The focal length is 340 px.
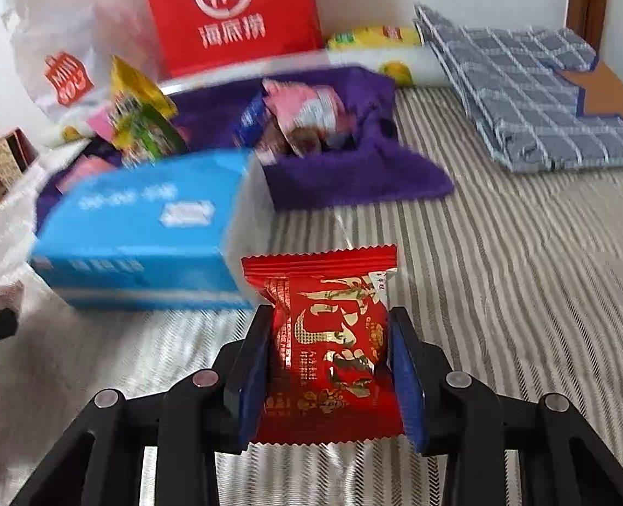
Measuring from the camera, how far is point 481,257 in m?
0.185

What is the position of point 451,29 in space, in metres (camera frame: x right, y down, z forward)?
(0.158, -0.257, 0.300)

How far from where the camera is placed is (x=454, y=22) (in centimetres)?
41.8

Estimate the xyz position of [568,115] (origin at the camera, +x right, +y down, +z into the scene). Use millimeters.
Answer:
(254, -133, 241)

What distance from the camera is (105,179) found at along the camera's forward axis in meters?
0.198

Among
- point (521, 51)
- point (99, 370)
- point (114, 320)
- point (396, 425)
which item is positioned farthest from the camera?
point (521, 51)

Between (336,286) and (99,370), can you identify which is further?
(99,370)

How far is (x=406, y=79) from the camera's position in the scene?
1.139 ft

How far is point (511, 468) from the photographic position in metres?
0.107

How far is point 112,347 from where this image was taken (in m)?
0.178

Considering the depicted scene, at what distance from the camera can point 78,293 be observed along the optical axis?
0.605 feet

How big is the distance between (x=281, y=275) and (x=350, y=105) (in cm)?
24.3

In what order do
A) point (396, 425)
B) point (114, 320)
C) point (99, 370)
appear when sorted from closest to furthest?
point (396, 425)
point (99, 370)
point (114, 320)

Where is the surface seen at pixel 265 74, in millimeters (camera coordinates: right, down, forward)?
(-57, -209, 355)

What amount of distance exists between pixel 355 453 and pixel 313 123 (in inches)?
8.10

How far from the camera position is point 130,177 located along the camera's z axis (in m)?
0.192

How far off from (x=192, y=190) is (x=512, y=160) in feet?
0.736

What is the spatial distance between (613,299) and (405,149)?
176 mm

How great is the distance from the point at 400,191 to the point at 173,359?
0.180 m

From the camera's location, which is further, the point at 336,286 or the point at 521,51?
the point at 521,51

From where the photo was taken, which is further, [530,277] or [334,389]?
[530,277]

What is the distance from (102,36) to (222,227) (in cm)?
44.0

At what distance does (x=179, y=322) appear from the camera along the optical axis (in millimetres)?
185
